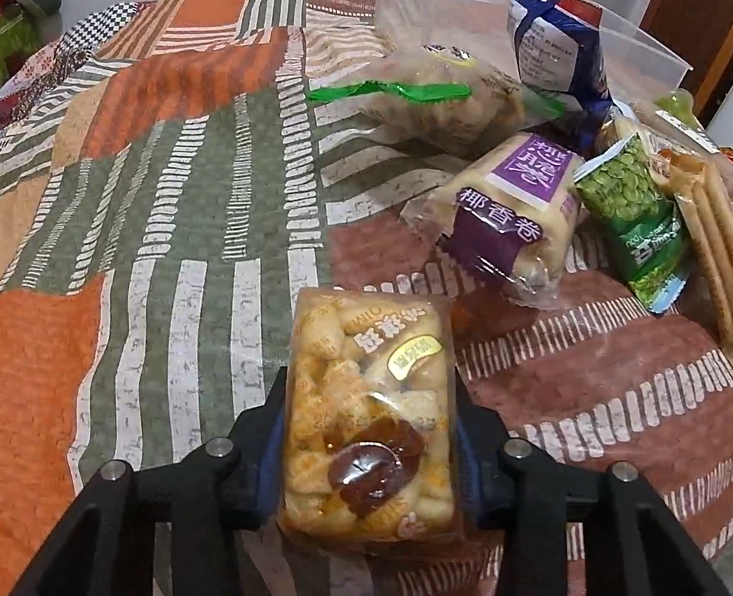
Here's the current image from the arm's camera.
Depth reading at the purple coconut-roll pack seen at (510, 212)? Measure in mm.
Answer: ~97 mm
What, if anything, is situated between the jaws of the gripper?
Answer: A clear package of pale yellow, puffed-looking snack pieces is between the jaws.
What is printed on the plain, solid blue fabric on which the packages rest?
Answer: The fabric is not plain blue; it is a multicoloured patchwork design with orange, green and brown sections and white stripes.
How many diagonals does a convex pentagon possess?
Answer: A convex pentagon possesses five diagonals.
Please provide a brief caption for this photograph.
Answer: Robot gripper and packaged snacks on patterned fabric
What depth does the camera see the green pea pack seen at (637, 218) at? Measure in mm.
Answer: ~111 mm
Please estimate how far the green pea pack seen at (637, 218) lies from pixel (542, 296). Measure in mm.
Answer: ~62 mm
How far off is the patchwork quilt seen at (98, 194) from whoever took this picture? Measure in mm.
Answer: ~185 mm
